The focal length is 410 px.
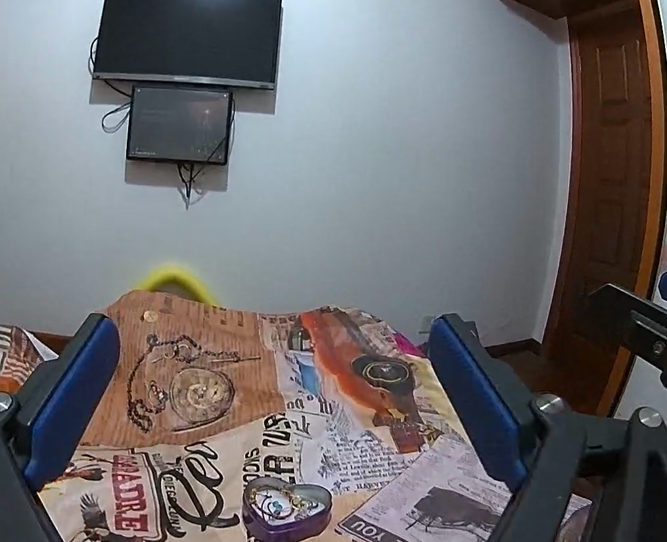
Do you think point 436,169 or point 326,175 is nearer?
point 326,175

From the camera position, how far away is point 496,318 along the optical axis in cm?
219.9

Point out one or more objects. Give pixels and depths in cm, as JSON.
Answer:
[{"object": "purple heart-shaped tin", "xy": [287, 504], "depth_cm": 40.8}, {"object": "TV", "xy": [188, 31], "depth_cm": 125.9}, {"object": "printed bedspread", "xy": [207, 401], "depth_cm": 73.1}]

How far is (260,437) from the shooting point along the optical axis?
0.552 m

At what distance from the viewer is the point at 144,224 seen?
1467 mm

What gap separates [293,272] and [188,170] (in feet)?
2.006

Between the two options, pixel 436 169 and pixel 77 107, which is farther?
pixel 436 169

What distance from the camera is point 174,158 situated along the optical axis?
137.1 centimetres

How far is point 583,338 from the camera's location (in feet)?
6.298

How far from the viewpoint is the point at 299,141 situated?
5.188ft

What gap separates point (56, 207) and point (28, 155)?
25.3 cm

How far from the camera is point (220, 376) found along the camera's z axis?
2.561ft

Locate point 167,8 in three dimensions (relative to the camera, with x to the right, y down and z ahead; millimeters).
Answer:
(-615, -994, 1204)

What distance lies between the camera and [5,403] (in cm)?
7.1

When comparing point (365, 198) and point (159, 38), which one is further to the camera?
point (365, 198)

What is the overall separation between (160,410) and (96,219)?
3.461 feet

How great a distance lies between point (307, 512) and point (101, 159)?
1.465 metres

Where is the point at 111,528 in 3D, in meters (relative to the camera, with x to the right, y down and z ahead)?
(-0.222, 0.297, 0.327)
